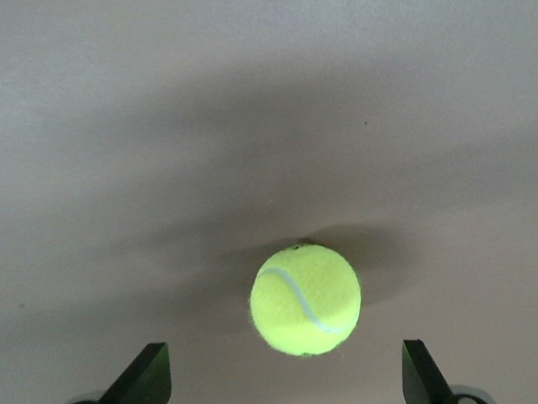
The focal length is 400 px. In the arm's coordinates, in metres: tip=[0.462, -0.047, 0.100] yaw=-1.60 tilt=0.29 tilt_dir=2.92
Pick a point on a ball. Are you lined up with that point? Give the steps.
Ball: at (304, 301)
Where the gripper would land: (299, 254)
Error right in the picture ≈ 0.003 m
Error up in the picture ≈ -0.017 m
Picture right, in the arm's axes = (cos(yaw), sin(yaw)) = (cos(-1.60), sin(-1.60)) = (-0.029, -1.000)
Picture up, in the arm's axes = (-sin(yaw), cos(yaw)) = (1.000, -0.029)
Move = error right × picture right + error up × picture up = 0.003 × (-0.029, -1.000) + (-0.017) × (1.000, -0.029) = (-0.017, -0.003) m
Goal = tip + move = (0.462, -0.047) + (-0.017, -0.003) = (0.445, -0.050) m
Length of the move = √((-0.017)² + (-0.003)²) = 0.017 m
Lined up (within 0.02 m)? 0.017 < 0.02, so yes
